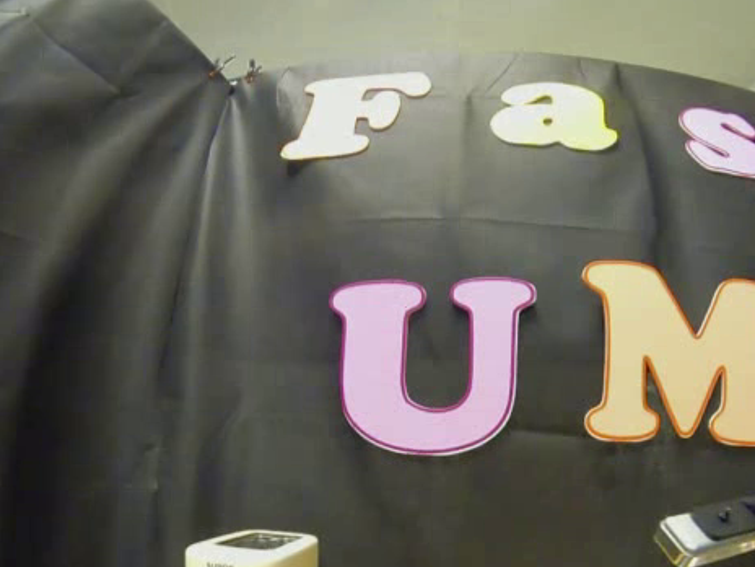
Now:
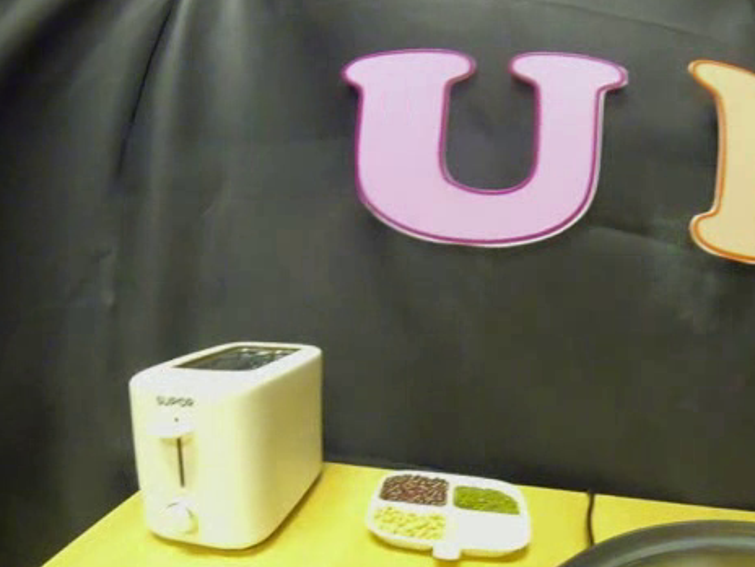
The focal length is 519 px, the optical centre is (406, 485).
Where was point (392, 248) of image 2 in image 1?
[369, 456]
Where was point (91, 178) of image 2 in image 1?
[141, 382]
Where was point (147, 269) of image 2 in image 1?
[184, 463]
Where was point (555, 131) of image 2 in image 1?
[483, 353]
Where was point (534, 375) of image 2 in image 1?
[477, 549]
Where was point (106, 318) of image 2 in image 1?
[151, 500]
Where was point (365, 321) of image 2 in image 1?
[350, 512]
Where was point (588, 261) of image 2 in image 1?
[511, 458]
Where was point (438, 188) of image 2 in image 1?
[401, 408]
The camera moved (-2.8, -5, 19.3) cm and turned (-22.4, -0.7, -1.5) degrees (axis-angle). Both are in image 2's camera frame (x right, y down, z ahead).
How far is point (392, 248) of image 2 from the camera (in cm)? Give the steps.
Match in image 1: (369, 456)
Lens distortion: too large to triangulate
Depth ≈ 53.7 cm
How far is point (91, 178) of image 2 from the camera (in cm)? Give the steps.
Match in image 1: (141, 382)
Lens distortion: too large to triangulate
Depth ≈ 45.6 cm
